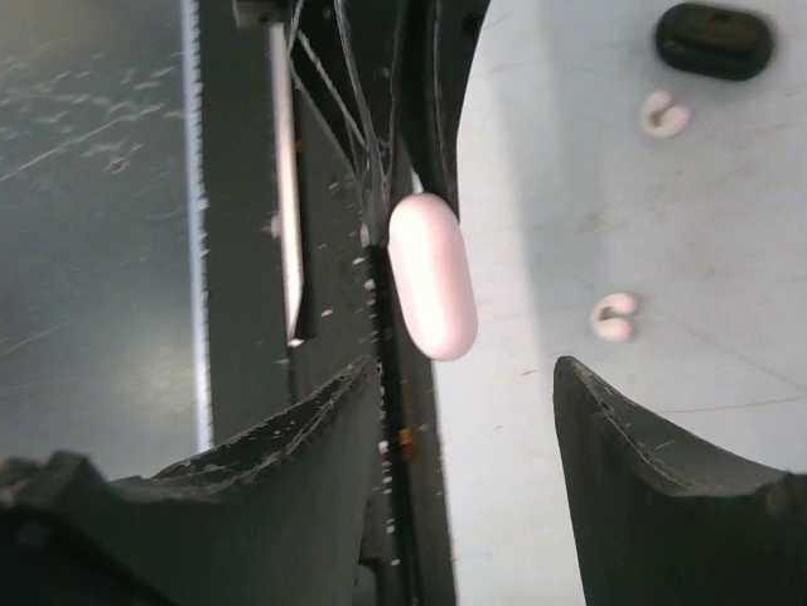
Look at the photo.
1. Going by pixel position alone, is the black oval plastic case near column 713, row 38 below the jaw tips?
no
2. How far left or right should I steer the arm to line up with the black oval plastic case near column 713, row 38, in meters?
right: 0.137 meters
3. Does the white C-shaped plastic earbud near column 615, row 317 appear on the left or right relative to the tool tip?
right
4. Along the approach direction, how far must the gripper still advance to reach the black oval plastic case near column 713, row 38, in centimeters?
~22.2 centimeters
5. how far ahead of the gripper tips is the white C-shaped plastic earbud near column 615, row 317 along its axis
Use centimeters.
~10.6 centimeters
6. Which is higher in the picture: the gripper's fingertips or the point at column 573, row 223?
the point at column 573, row 223
